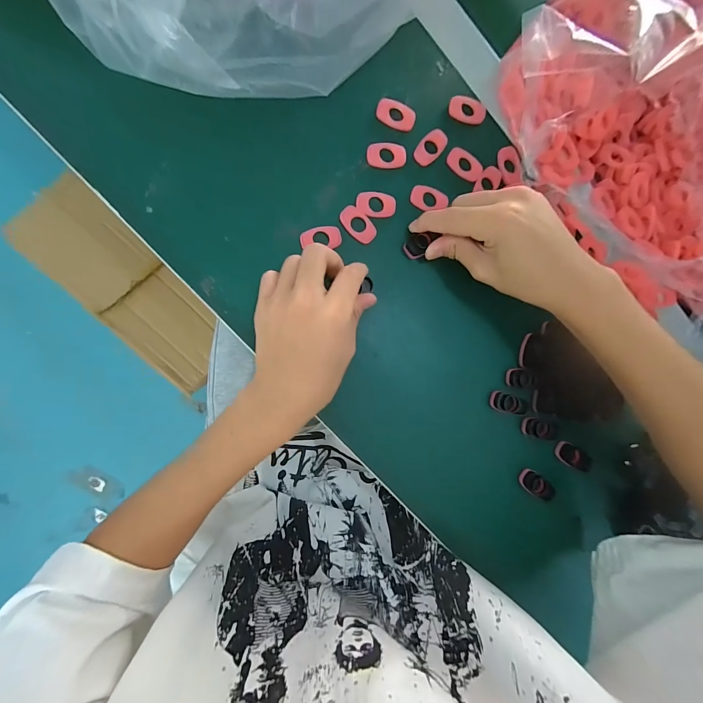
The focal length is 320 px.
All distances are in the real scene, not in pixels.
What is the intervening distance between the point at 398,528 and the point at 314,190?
343 millimetres

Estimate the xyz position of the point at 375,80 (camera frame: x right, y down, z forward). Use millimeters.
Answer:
(19, -220, 259)

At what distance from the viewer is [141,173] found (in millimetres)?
237

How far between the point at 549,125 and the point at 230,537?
0.461 metres

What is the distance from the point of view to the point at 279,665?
226 millimetres

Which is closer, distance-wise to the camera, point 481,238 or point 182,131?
point 481,238

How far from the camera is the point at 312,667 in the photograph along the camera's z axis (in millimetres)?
211

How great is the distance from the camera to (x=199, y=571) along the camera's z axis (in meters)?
0.254

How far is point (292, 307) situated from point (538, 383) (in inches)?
9.15

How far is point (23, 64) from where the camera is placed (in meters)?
0.227

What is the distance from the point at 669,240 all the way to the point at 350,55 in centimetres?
34.0

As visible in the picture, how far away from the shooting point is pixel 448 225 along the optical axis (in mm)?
232

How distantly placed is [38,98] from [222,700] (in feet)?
1.395

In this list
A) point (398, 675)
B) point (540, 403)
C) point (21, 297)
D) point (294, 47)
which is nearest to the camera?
point (398, 675)

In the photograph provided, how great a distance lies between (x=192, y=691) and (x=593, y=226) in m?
0.467

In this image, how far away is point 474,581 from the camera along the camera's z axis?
0.241 m

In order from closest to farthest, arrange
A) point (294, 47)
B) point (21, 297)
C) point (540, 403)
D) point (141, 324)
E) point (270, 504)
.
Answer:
point (294, 47) < point (540, 403) < point (270, 504) < point (141, 324) < point (21, 297)

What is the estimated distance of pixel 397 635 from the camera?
9.88 inches

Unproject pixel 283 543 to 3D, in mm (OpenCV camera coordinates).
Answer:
(-73, 205, 339)

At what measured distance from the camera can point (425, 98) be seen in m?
0.271

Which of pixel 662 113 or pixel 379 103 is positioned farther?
pixel 662 113

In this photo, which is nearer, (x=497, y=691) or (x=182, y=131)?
(x=497, y=691)

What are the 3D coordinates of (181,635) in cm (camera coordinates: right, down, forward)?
(-11.8, 19.6, 22.0)
